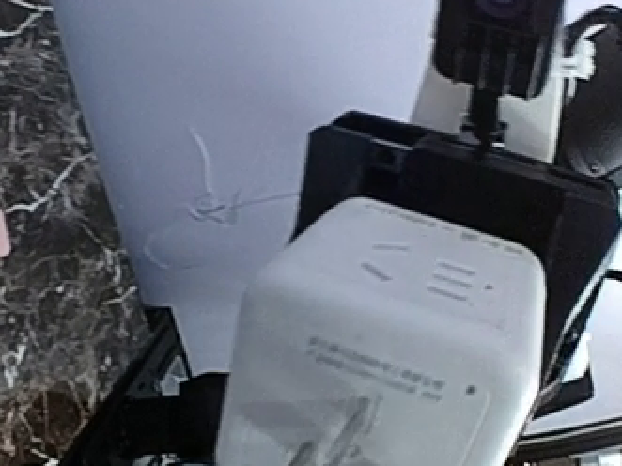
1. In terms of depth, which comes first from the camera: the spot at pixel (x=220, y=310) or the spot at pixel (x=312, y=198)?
Between the spot at pixel (x=220, y=310) and the spot at pixel (x=312, y=198), the one more in the foreground is the spot at pixel (x=312, y=198).
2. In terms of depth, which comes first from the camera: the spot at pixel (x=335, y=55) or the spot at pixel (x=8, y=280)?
Between the spot at pixel (x=335, y=55) and the spot at pixel (x=8, y=280), the one more in the foreground is the spot at pixel (x=8, y=280).
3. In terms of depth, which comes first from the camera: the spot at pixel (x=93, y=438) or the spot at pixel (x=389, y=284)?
Between the spot at pixel (x=93, y=438) and the spot at pixel (x=389, y=284), the one more in the foreground is the spot at pixel (x=389, y=284).
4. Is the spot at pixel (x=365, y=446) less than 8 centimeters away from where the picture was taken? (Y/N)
N.
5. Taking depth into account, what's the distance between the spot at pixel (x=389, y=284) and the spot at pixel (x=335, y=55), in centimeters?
The 3D distance between the spot at pixel (x=389, y=284) and the spot at pixel (x=335, y=55) comes to 63.5 centimeters.
